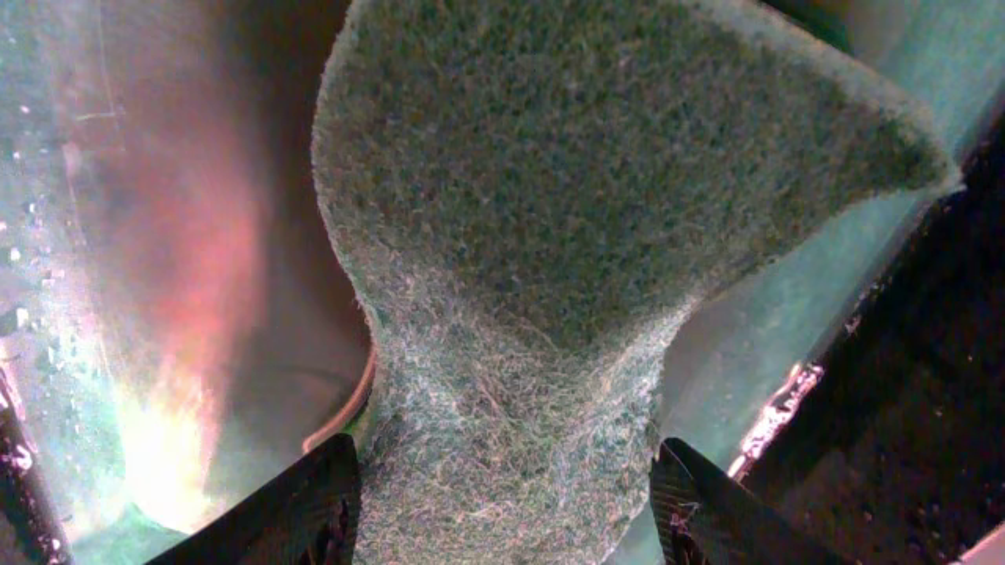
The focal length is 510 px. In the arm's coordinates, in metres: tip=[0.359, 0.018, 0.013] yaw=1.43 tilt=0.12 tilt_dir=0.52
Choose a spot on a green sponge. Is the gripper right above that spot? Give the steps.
Green sponge: pixel (584, 154)
Spot straight below the gripper: (496, 462)
Error right in the image ≈ 0.012 m
Error up in the image ≈ 0.057 m
Image right, in the arm's axes = (cos(yaw), sin(yaw)) = (cos(1.43), sin(1.43)) = (0.140, 0.990)
Image up, in the arm's axes = (-sin(yaw), cos(yaw)) = (-0.990, 0.140)
Move = error right × image right + error up × image up = 0.012 × (0.140, 0.990) + 0.057 × (-0.990, 0.140) = (-0.055, 0.020) m
New position = tip + move = (0.359, 0.018) + (-0.055, 0.020) = (0.304, 0.038) m
Length of the move = √((-0.055)² + 0.020²) = 0.059 m
Lined up (within 0.02 m)? 0.059 ≥ 0.02, so no
